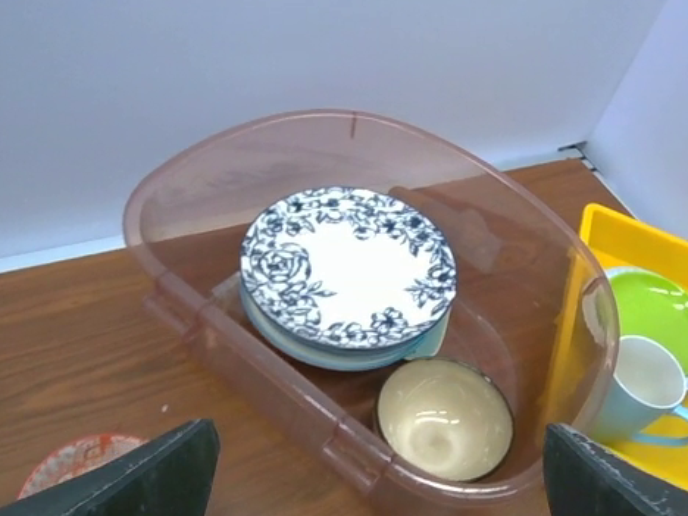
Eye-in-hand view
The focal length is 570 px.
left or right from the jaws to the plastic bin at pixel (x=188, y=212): left
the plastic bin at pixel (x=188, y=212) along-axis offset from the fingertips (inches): 14
